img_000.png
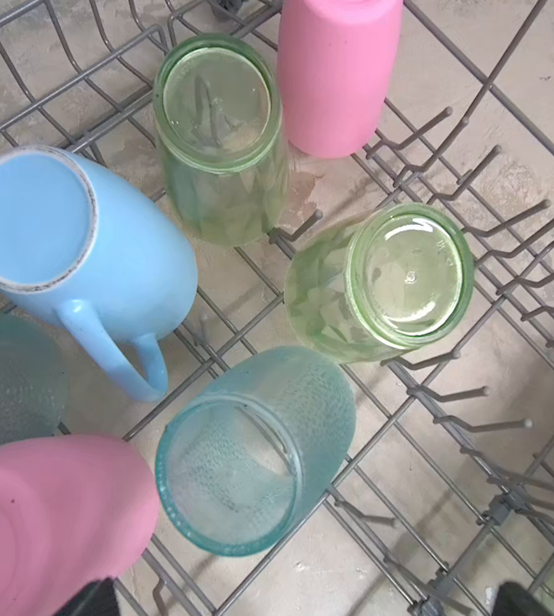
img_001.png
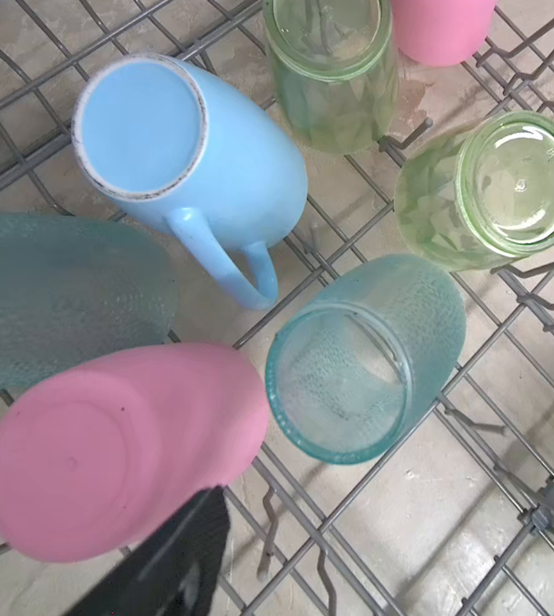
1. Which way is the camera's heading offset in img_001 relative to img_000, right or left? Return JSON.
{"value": "left"}
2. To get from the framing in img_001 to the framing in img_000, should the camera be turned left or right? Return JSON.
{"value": "right"}
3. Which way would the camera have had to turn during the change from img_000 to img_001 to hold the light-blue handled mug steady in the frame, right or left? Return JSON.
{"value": "right"}
